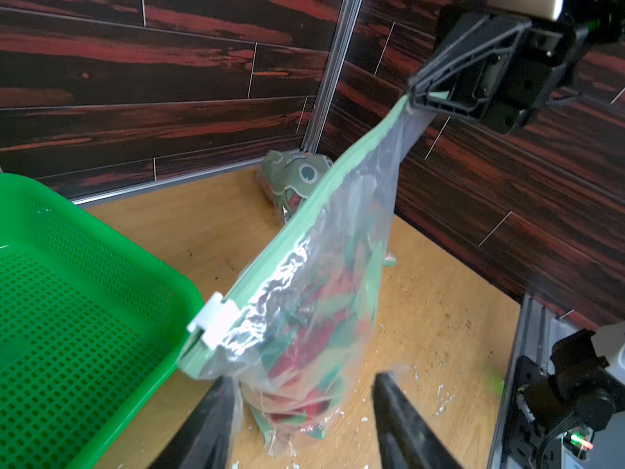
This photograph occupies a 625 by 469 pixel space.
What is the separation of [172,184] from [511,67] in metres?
0.579

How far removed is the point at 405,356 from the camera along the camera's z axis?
17.51 inches

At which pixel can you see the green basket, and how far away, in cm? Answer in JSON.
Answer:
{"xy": [36, 305], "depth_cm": 31.2}

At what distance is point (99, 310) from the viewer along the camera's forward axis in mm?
332

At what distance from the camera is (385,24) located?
66.7 cm

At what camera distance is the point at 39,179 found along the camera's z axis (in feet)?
1.329

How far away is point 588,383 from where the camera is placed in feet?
1.158

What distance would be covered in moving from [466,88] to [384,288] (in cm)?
39.0

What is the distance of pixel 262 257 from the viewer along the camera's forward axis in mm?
114

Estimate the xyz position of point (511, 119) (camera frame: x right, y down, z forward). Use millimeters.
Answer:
(157, -86, 218)

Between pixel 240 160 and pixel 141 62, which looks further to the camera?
pixel 240 160

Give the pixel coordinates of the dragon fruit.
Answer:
(304, 358)

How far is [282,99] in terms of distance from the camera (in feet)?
2.368

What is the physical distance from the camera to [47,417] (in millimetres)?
249

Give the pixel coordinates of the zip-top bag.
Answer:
(324, 280)

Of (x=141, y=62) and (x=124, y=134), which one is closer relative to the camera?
(x=141, y=62)

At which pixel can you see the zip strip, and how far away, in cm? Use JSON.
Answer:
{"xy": [304, 210], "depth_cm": 13.0}

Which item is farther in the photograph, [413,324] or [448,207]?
[448,207]

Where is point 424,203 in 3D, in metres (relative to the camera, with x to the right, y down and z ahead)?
(0.309, -0.080, 0.749)

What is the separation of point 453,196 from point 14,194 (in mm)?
838

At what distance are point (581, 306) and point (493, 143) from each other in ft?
1.291
